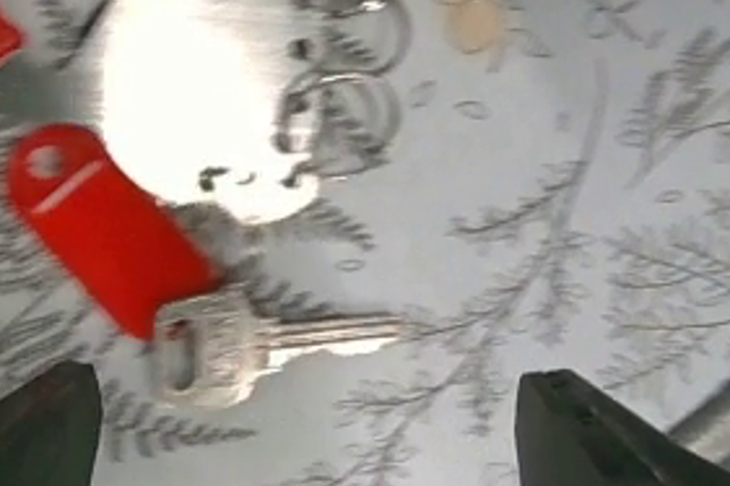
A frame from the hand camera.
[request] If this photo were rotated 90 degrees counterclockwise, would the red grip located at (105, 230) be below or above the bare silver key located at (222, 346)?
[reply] below
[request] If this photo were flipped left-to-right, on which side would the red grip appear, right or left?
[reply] right
